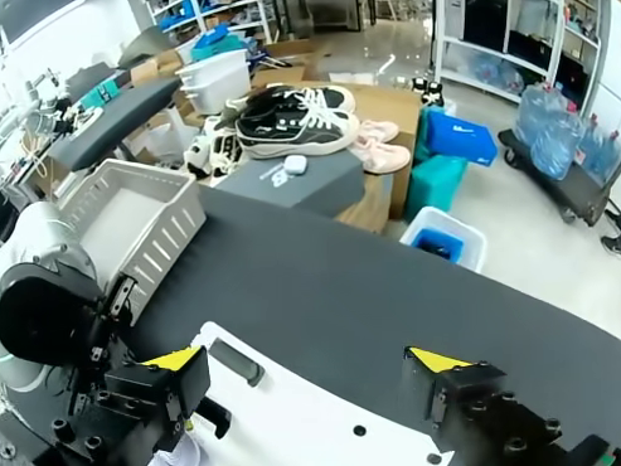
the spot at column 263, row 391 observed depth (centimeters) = 22.2
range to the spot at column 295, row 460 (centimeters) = 17.7
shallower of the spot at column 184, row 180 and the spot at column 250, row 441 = spot at column 250, row 441
